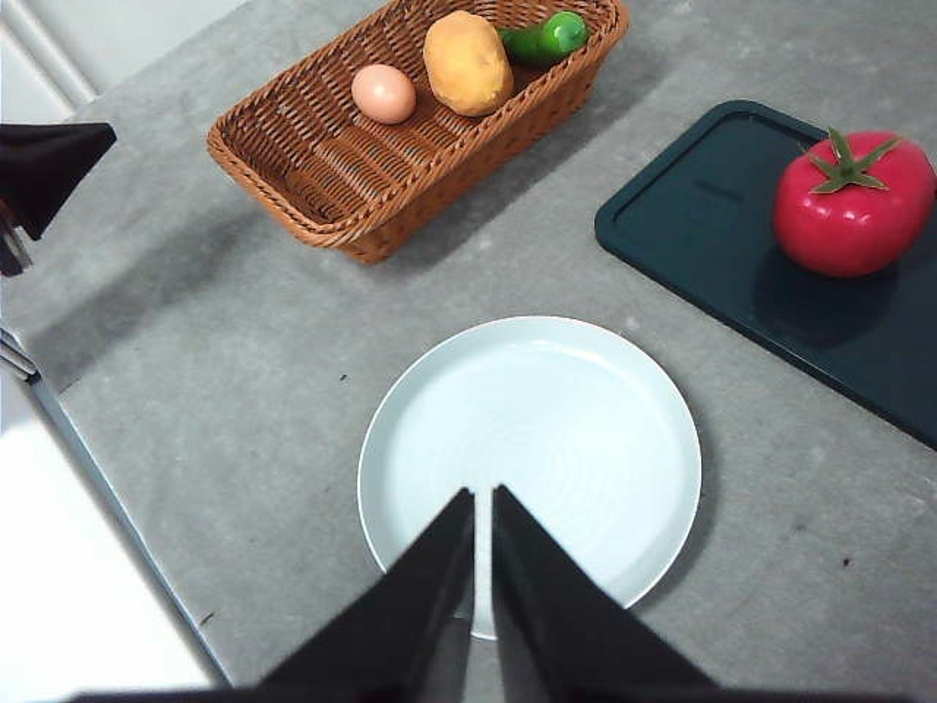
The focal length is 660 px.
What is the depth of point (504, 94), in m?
0.494
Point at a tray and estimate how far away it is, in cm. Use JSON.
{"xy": [732, 220], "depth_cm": 43.3}
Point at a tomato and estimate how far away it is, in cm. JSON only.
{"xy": [852, 205], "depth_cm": 34.5}
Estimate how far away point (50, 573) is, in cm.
40.7
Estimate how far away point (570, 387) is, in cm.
39.1
